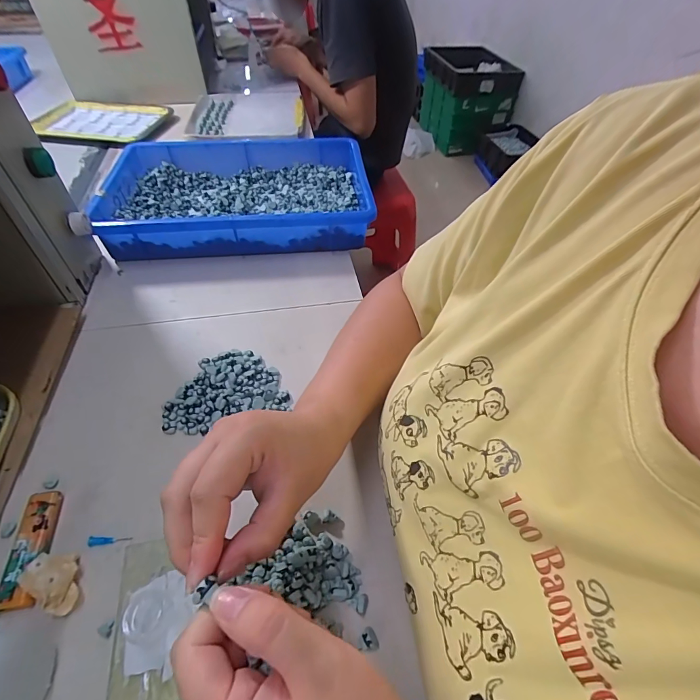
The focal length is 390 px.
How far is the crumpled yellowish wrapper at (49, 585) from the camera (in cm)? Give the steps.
Opposite edges: (50, 554), (50, 615)
Actual span ~ 4.2 cm
Span in the image = 615 - 554 = 61 px
Distance = focal length * actual span / span in the image = 390 * 4.2 / 61 = 26.9 cm
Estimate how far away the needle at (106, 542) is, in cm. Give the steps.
Opposite edges: (87, 540), (131, 540)
Actual span ~ 3.3 cm
Span in the image = 131 - 87 = 44 px
Distance = focal length * actual span / span in the image = 390 * 3.3 / 44 = 29.2 cm
